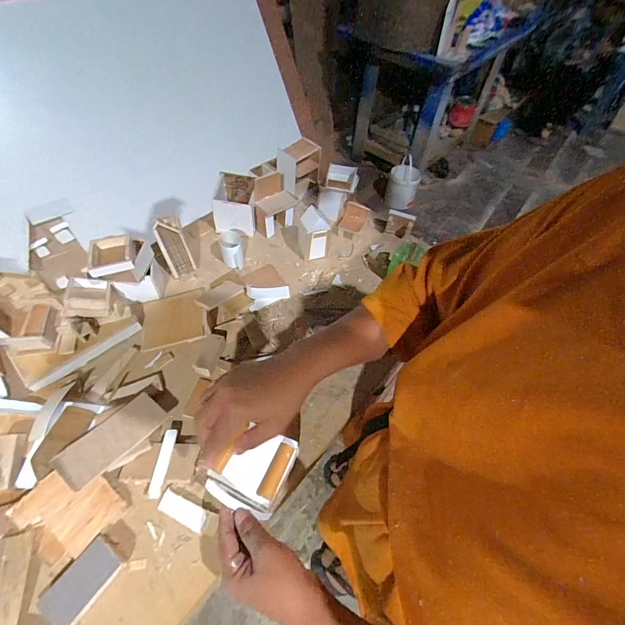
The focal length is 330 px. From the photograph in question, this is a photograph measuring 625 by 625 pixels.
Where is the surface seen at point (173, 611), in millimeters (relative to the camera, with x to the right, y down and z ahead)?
(-151, 324, 354)

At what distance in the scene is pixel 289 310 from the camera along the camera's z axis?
0.595 m

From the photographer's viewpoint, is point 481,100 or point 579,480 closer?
point 579,480

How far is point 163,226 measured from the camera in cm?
57.4

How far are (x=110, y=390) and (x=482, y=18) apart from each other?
7.138ft

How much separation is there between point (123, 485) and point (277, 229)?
0.526 metres

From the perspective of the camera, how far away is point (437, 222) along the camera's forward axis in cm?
191.3

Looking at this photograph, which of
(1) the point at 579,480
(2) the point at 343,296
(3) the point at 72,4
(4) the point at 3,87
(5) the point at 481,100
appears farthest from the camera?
(5) the point at 481,100

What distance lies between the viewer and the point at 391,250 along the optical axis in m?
0.681

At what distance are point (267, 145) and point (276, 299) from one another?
0.942 m

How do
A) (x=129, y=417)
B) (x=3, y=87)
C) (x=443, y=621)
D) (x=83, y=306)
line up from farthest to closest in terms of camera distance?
(x=3, y=87)
(x=83, y=306)
(x=129, y=417)
(x=443, y=621)

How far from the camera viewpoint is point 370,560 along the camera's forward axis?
1.097 feet

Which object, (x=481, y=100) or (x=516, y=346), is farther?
(x=481, y=100)

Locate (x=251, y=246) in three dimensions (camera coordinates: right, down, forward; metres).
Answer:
(-0.128, -0.139, 0.686)

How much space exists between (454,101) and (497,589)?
243.1 cm

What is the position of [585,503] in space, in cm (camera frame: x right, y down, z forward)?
(14.5, 10.1, 17.3)

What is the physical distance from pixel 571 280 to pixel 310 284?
1.473 feet

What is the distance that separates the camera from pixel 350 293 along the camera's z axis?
62.5 cm

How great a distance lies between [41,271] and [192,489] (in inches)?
16.44

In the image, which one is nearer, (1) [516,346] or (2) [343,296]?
(1) [516,346]

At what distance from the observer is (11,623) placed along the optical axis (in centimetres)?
33.2

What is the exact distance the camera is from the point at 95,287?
0.542m

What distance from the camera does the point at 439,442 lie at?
0.276m
